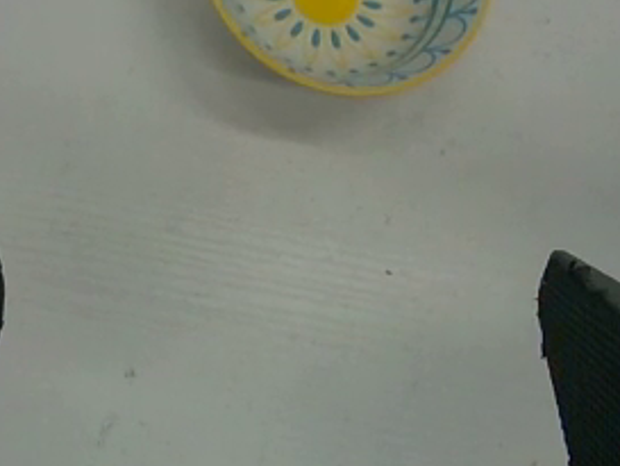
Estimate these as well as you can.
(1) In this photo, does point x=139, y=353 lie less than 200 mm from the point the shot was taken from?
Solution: no
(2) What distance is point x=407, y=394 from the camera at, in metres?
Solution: The depth is 0.375 m.
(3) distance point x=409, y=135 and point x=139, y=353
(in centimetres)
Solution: Around 15.0 cm, point to point.
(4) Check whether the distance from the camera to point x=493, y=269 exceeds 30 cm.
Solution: yes
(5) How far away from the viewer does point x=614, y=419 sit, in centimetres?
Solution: About 11.4 cm.
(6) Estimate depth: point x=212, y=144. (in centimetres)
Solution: It's roughly 37.0 cm from the lens.
